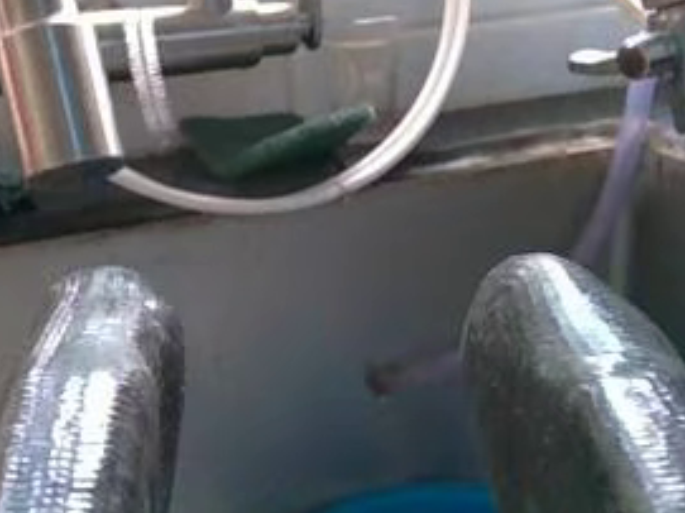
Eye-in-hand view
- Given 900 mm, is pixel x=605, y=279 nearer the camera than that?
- Yes
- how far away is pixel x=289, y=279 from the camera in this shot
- About 459 mm
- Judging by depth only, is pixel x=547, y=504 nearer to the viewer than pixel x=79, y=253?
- Yes
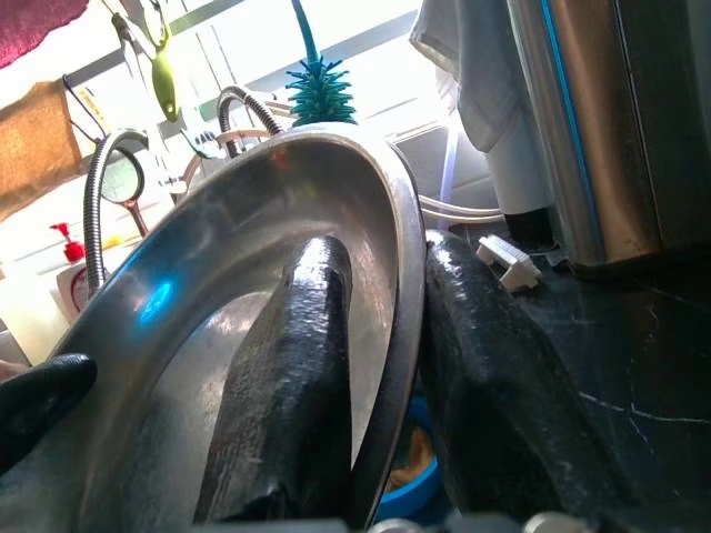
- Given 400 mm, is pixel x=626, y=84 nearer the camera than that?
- Yes
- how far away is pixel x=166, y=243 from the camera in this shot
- About 220 mm
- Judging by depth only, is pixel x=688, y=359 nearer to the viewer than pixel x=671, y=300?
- Yes
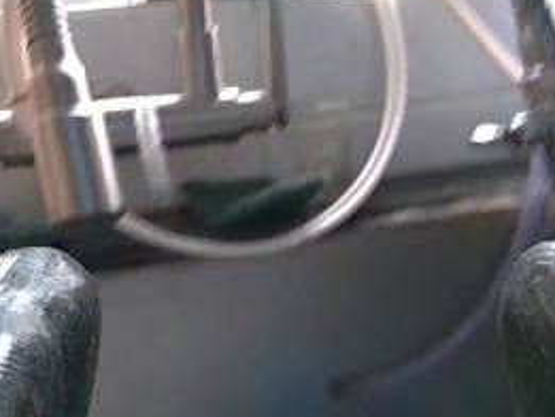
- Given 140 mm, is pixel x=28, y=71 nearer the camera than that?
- No
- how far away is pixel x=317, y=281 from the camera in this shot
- About 495 mm
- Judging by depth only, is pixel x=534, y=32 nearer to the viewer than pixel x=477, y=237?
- Yes
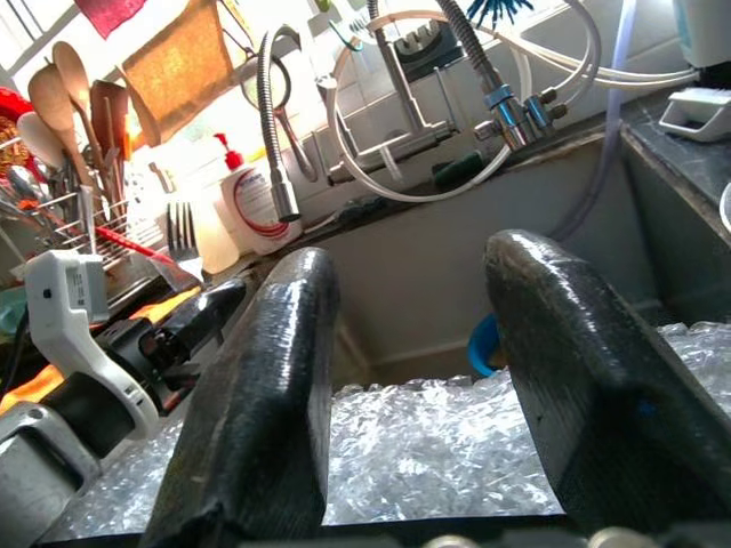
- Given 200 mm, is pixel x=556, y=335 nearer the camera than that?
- Yes
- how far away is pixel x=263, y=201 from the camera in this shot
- About 674 mm
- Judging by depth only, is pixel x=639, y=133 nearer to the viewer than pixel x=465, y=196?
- Yes
